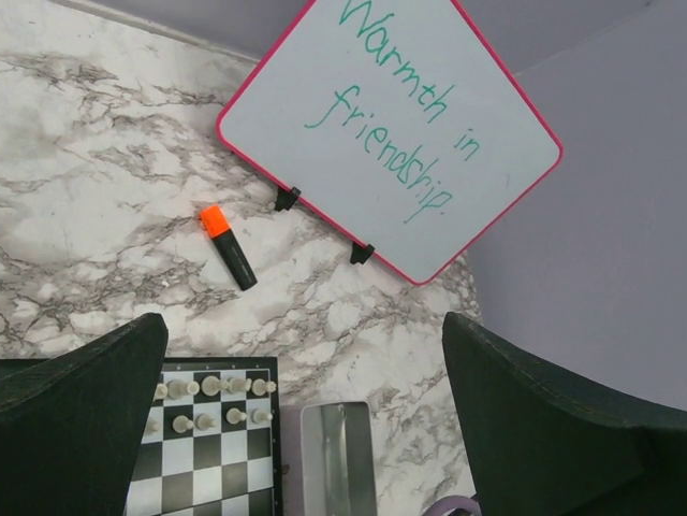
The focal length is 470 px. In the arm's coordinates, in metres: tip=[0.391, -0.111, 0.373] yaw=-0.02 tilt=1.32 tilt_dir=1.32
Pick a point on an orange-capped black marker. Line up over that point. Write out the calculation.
Orange-capped black marker: pixel (221, 235)
Where the gripper would land: (40, 395)
Error right in the picture ≈ 0.147 m
Error up in the picture ≈ 0.185 m
Picture right, in the arm's axes = (cos(yaw), sin(yaw)) = (cos(-0.02), sin(-0.02)) = (1.000, -0.020)
Picture up, in the arm's axes = (-sin(yaw), cos(yaw)) = (0.020, 1.000)
Move = error right · picture right + error up · picture up = 0.147 · (1.000, -0.020) + 0.185 · (0.020, 1.000) = (0.151, 0.182) m
Target = tip + move = (0.391, -0.111) + (0.151, 0.182) = (0.542, 0.071) m
Length of the move = √(0.151² + 0.182²) = 0.236 m
Lined up already (within 0.02 m)? 0.236 ≥ 0.02, so no
